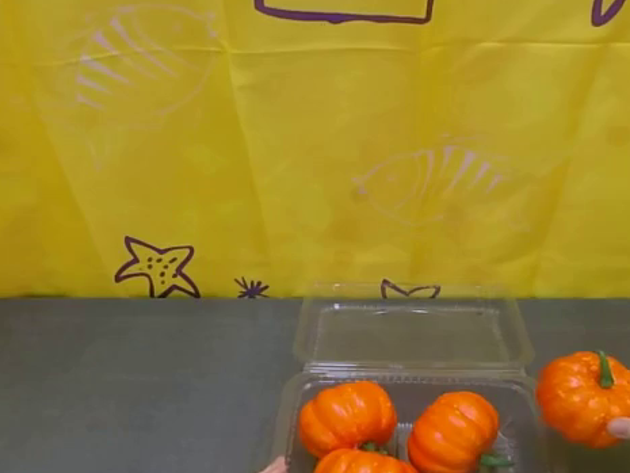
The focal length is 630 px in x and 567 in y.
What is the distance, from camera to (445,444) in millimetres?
463

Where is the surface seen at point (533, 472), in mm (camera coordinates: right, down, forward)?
(183, 219, 493)

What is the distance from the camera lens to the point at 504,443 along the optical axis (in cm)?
52.9

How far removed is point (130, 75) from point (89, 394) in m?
0.337

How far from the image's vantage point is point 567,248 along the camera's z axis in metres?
0.678

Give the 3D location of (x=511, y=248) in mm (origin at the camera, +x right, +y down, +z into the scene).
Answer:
(217, 14, 684)

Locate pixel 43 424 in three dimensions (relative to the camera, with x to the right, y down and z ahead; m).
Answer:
(-0.256, 0.197, 0.591)

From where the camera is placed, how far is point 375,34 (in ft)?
1.823

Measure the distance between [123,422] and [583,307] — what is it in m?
0.506

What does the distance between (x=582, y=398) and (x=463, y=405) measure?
9.1cm

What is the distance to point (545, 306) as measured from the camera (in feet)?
2.268

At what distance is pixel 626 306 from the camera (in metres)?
0.689

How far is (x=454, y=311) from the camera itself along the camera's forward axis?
2.280 ft

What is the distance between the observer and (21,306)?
0.750 metres

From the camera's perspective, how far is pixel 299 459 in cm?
51.4
